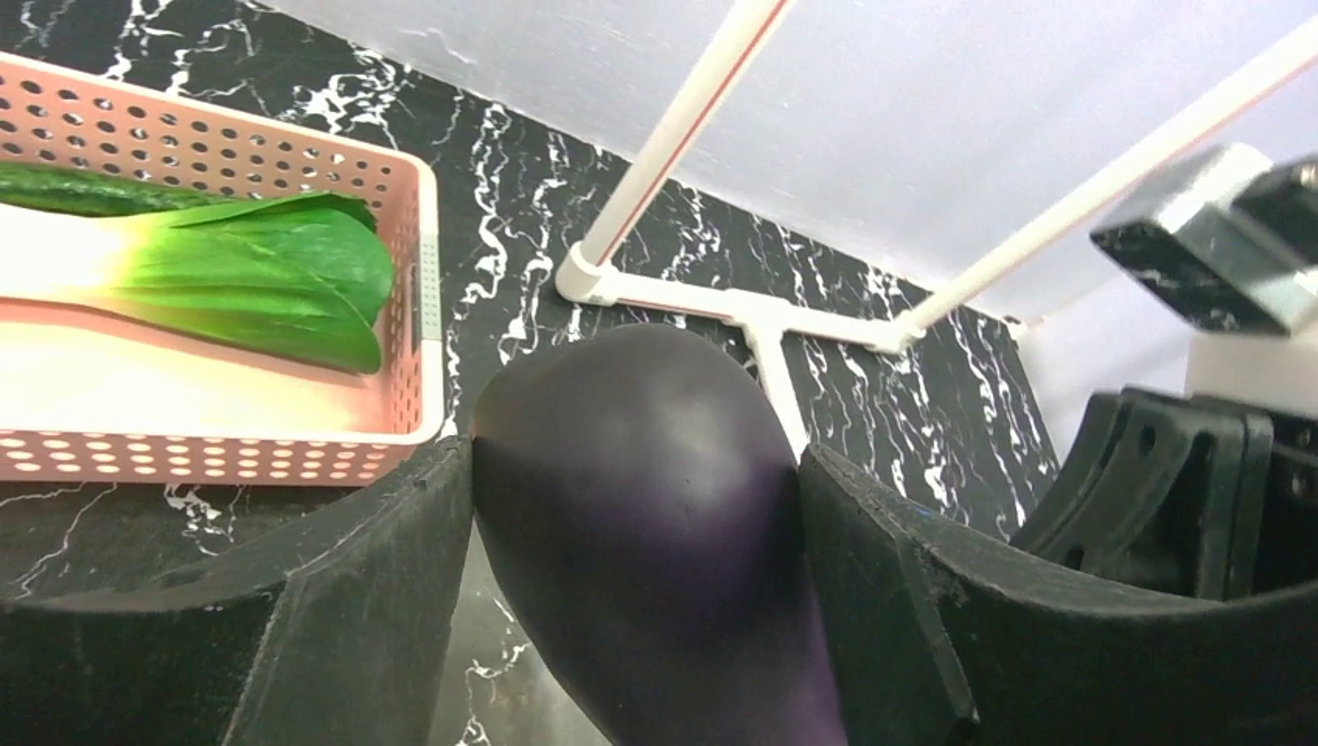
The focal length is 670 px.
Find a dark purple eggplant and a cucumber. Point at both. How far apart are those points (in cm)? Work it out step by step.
Dark purple eggplant: at (633, 477), depth ~ 12.4 cm
Cucumber: at (84, 193), depth ~ 38.2 cm
Offset in the image plane ~ 34.5 cm
Depth offset = 38.2 - 12.4 = 25.8 cm
Total distance = sqrt(offset in the image plane**2 + depth offset**2) = sqrt(34.5**2 + 25.8**2) = 43.1 cm
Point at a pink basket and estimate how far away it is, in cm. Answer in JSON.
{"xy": [134, 404], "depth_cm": 36.1}
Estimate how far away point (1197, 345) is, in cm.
17.7
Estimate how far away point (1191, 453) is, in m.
0.142
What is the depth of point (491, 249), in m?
0.544
